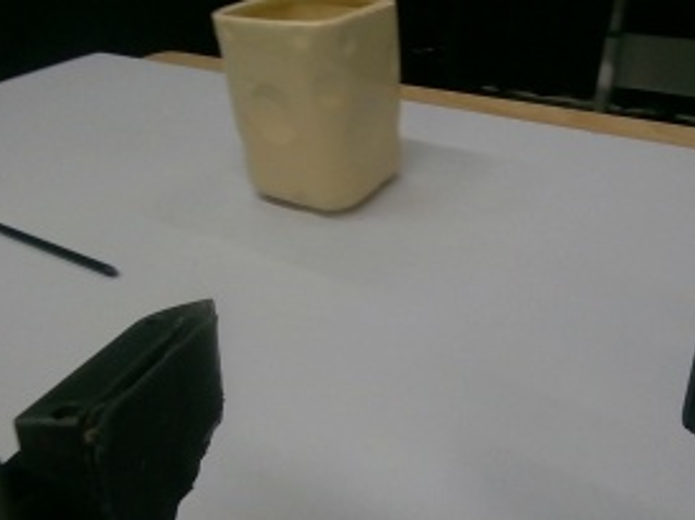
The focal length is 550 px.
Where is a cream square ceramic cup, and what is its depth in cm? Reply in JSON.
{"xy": [310, 49], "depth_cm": 27.5}
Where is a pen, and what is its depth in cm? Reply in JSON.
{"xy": [44, 247], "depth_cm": 32.3}
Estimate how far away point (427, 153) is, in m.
0.410
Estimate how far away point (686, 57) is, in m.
1.522
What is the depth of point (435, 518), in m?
0.185
